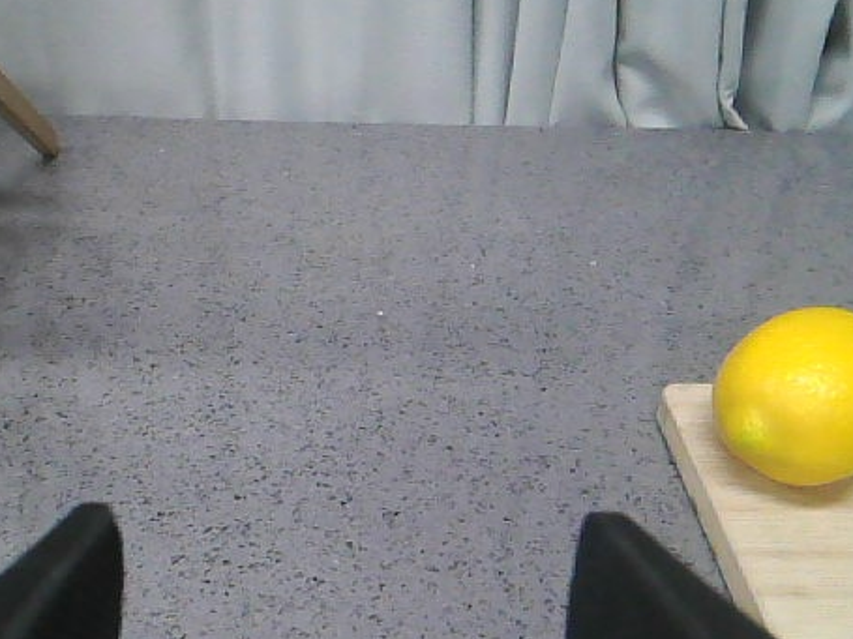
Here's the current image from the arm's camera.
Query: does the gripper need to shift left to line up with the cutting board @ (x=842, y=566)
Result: No
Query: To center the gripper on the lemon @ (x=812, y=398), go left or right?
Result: Right
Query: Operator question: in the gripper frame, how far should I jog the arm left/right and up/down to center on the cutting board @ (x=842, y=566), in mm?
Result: Right: 183 millimetres, down: 137 millimetres
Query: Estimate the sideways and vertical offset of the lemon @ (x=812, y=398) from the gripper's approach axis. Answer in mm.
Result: Right: 171 millimetres, down: 78 millimetres
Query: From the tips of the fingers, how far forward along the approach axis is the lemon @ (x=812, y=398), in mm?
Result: Approximately 208 millimetres
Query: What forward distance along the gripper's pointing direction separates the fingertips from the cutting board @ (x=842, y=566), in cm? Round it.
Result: Approximately 19 centimetres
